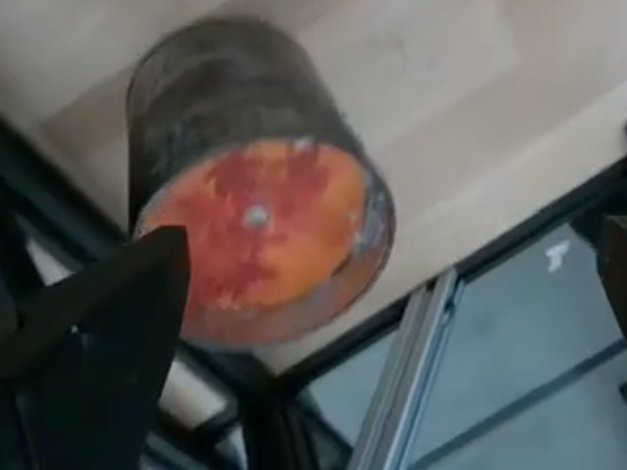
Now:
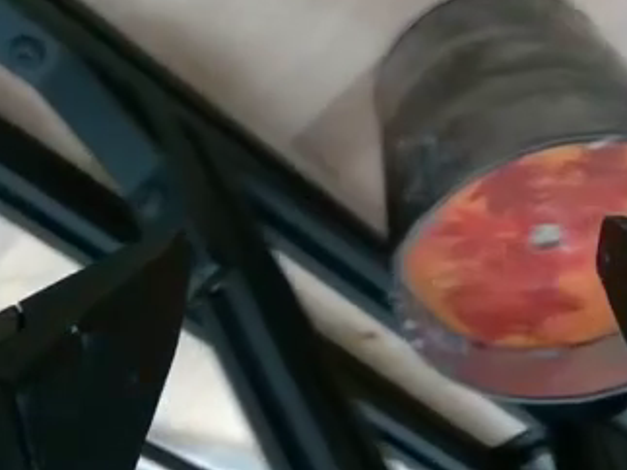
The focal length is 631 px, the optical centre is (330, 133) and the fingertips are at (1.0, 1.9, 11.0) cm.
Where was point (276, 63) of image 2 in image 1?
[33, 52]
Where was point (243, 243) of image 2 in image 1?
out of view
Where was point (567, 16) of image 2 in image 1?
[294, 51]
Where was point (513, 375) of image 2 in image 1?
[220, 332]
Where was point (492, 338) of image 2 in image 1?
[205, 298]
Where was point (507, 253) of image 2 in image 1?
[226, 228]
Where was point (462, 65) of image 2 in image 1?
[208, 74]
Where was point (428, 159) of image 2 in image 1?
[173, 143]
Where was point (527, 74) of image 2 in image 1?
[257, 88]
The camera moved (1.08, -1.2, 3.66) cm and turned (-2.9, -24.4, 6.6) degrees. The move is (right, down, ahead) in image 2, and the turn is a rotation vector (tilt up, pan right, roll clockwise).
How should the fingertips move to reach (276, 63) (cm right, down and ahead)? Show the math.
Match in image 1: (33, 52)
Lens distortion: small
Without the rotation = (33, 52) rotated by (2.9, 24.4, -6.6) degrees = (312, 45)
Parallax in x = 312 - 276 = 36 px
Pixels from centre = 312 - 330 = -18 px
Depth = (focal length * move right - pixels from centre * move ahead) / parallax = (631 * 1.08 - (-18) * 3.66) / 36 = (681.48 - (-65.88)) / 36 = 747.36 / 36 = 20.8 cm
Right of the camera = (x - centre x) * depth / focal length = (276 - 330) * 20.8 / 631 = -1.8 cm
Down from the camera = (y - centre y) * depth / focal length = (63 - 133) * 20.8 / 631 = -2.3 cm
From the fingertips = (right, down, depth) - fingertips = (-1.8, -2.3, 20.8) - (1.0, 1.9, 11.0) = (-2.8, -4.2, 9.8) cm
Between the fingers? no
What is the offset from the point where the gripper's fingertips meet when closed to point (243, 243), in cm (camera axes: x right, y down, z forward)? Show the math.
Match in image 1: out of view, so can't triangulate
Estimated depth ≈ 17.1 cm
Right of the camera = (x - centre x) * depth / focal length = (243 - 330) * 17.1 / 631 = -2.4 cm
Down from the camera = (y - centre y) * depth / focal length = (243 - 133) * 17.1 / 631 = 3.0 cm
From the fingertips = (right, down, depth) - fingertips = (-2.4, 3.0, 17.1) - (1.0, 1.9, 11.0) = (-3.4, 1.1, 6.1) cm
Between the fingers? no
